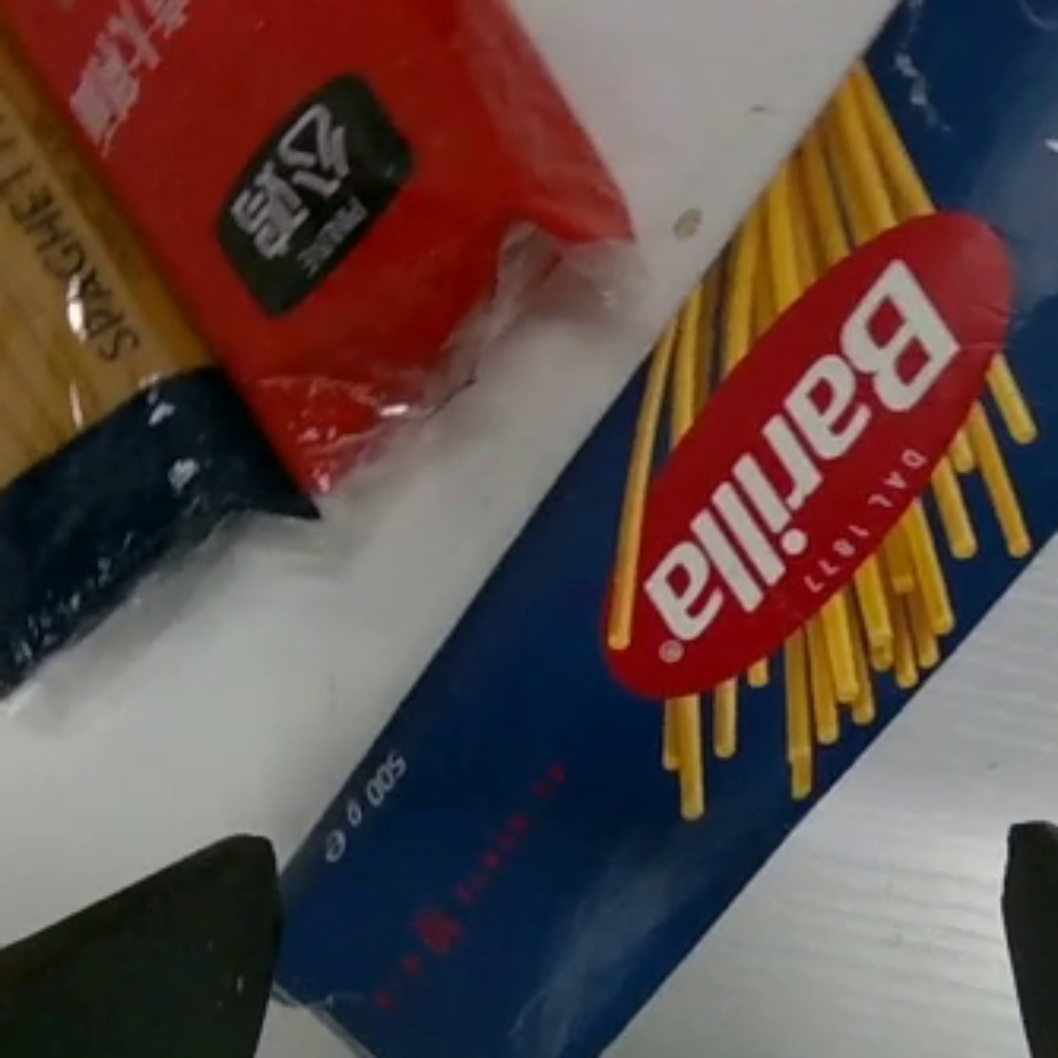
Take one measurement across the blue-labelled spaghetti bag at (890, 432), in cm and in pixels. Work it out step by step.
Physical size ≈ 6.3 cm
Endpoints: (708, 276), (1030, 553)
Size in the image = √((1030 - 708)² + (553 - 276)²) = 425 px
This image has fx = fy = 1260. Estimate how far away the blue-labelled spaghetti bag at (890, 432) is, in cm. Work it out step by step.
Distance = focal length × physical size / size in the image = 1260 × 6.3 / 425 = 18.7 cm
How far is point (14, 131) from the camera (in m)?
0.218
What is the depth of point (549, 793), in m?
0.199
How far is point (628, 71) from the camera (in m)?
0.217
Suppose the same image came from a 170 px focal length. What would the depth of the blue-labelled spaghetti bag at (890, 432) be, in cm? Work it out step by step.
Distance = focal length × physical size / size in the image = 170 × 6.3 / 425 = 2.5 cm
